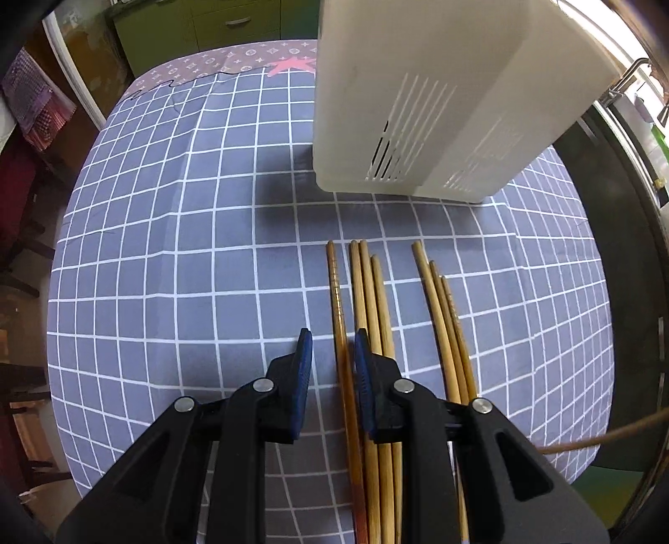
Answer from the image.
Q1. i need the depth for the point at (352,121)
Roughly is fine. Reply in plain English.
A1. Approximately 10 cm.

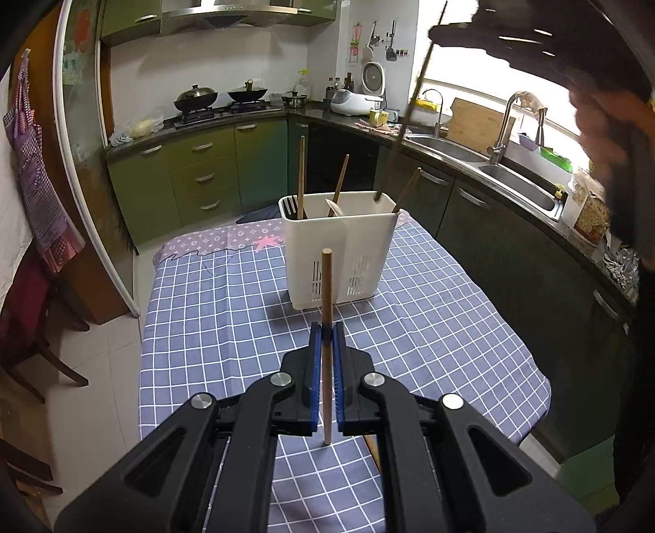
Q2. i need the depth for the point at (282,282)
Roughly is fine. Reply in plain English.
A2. Approximately 41 cm.

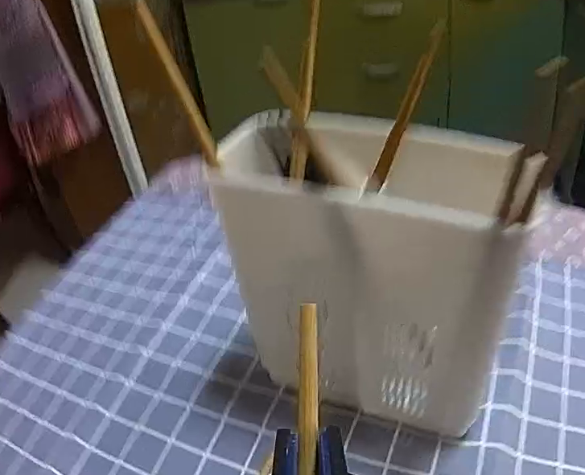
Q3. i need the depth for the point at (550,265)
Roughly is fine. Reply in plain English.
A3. Approximately 37 cm.

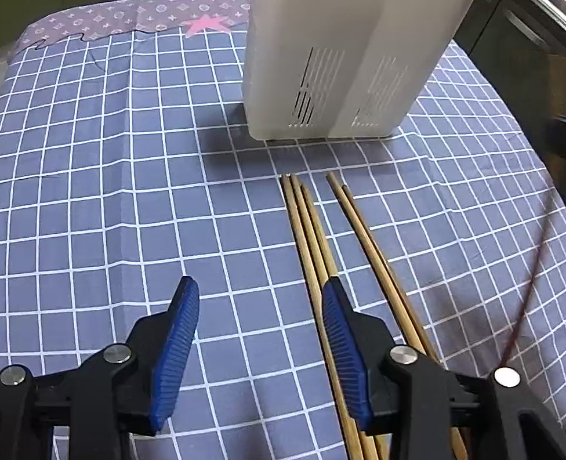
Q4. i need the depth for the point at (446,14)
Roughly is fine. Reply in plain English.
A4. Approximately 18 cm.

